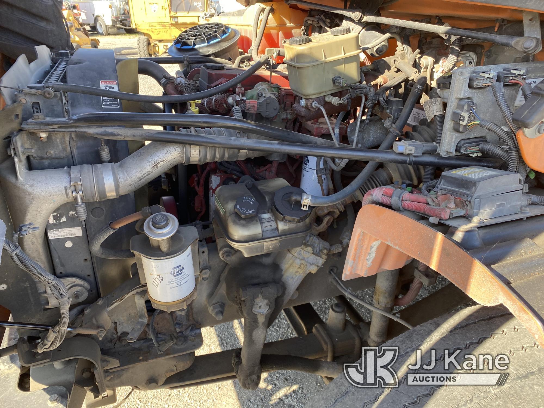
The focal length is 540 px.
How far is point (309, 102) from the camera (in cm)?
122.2
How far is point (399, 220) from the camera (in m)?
0.90
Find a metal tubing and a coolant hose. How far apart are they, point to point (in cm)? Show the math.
Metal tubing: pixel (270, 145), depth: about 106.0 cm
Coolant hose: pixel (160, 98), depth: about 115.6 cm
Difference across the image: about 26.1 cm
Depth difference = 115.6 - 106.0 = 9.6 cm
Total distance = sqrt(difference across the image^2 + depth difference^2) = sqrt(26.1^2 + 9.6^2) = 27.8 cm
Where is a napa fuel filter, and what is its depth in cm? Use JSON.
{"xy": [166, 261], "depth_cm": 100.5}
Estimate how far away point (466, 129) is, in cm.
98.0
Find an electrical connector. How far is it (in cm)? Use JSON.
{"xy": [463, 114], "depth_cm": 95.3}
